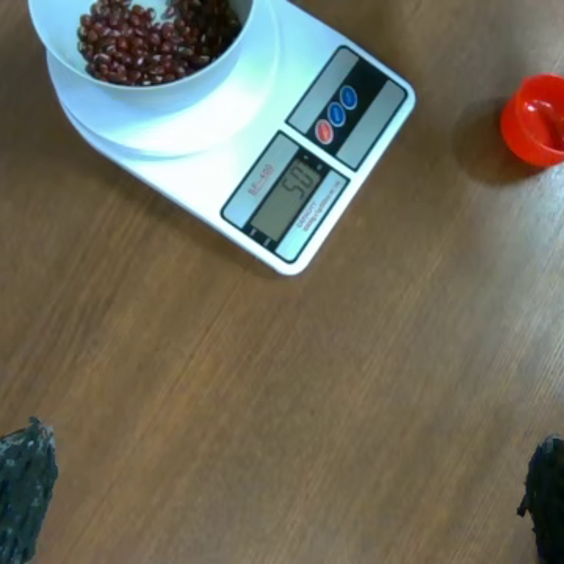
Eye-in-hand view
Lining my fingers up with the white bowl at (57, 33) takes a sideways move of 0.13 meters to the left.
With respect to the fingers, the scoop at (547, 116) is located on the right.
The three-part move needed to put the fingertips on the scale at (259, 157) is 0.03 meters to the left, 0.00 meters up and 0.25 meters forward.
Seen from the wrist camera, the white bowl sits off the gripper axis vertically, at 0.07 meters up.
